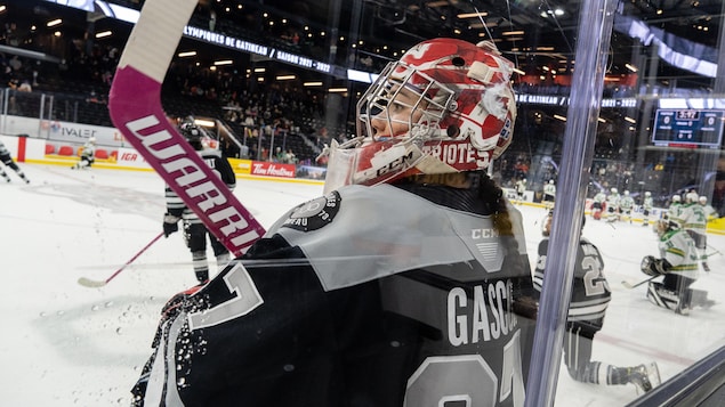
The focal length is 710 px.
Could you estimate how far the hockey player at 590,320 is from the camera? Tell me briefly.

Estimated at 5.07 meters.

